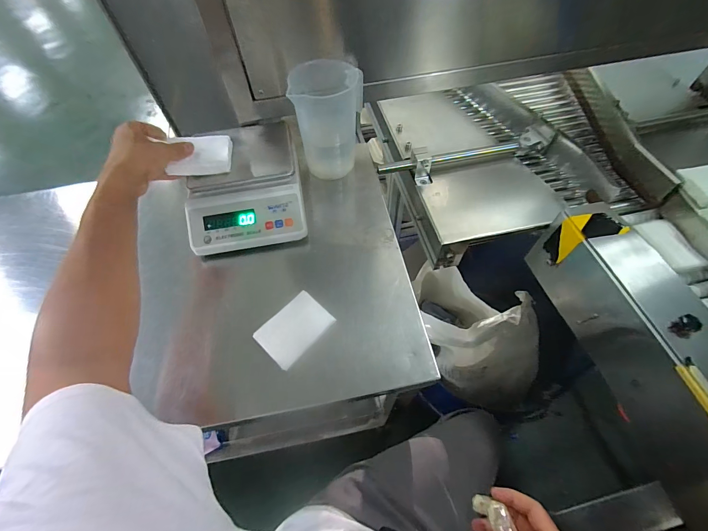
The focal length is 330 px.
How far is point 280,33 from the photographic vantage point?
0.517m

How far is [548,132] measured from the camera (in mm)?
655

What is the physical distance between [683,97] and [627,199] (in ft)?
1.211

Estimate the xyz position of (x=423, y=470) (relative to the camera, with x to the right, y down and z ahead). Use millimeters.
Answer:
(122, 361, 575)

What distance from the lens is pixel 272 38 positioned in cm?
51.9

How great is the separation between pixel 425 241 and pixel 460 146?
0.214 m

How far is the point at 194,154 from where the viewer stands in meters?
0.525

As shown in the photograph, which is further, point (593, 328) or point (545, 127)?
point (545, 127)

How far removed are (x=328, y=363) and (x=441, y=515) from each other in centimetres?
31.9

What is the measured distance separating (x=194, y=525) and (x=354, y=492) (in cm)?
39.7

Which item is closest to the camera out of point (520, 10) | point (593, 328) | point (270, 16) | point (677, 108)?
point (270, 16)

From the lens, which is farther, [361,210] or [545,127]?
[361,210]

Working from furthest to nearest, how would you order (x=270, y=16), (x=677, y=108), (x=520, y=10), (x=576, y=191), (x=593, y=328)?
(x=520, y=10) → (x=677, y=108) → (x=576, y=191) → (x=593, y=328) → (x=270, y=16)

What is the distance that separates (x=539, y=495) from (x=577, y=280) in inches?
36.74

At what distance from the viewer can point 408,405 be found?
1130mm

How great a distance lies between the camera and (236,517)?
3.327 feet

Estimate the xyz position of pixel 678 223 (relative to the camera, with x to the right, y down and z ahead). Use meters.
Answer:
(0.573, -0.074, 0.578)

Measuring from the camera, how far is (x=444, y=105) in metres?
0.790

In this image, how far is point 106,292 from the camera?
0.346 metres

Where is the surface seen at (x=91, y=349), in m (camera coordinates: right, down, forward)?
(-0.257, 0.082, 0.319)

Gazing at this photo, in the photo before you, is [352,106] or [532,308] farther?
[532,308]

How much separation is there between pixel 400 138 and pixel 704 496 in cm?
75.1

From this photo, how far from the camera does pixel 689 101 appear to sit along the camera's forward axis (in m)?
0.758
